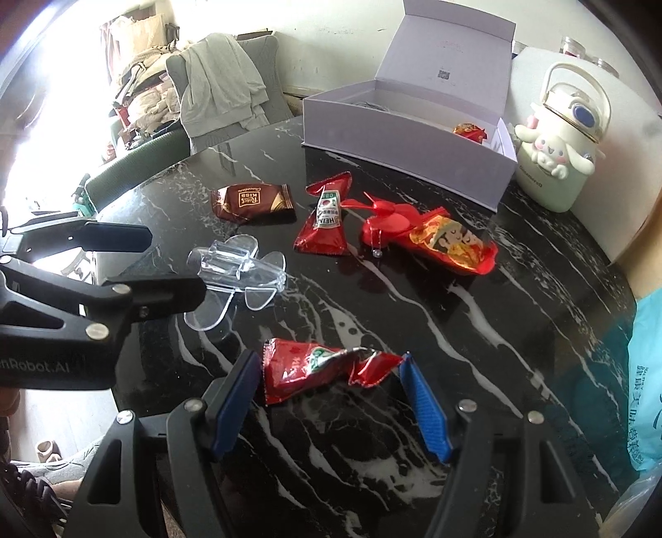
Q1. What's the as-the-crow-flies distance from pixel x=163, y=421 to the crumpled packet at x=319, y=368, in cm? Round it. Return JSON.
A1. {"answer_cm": 7}

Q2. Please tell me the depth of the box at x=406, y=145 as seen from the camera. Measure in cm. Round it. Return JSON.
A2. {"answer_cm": 21}

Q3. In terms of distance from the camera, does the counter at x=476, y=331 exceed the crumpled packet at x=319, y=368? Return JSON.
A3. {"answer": true}

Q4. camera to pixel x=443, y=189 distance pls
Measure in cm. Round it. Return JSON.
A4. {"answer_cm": 22}

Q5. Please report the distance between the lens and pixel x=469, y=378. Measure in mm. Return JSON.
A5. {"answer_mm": 119}

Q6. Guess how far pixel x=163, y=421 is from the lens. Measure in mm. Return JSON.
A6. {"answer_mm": 63}

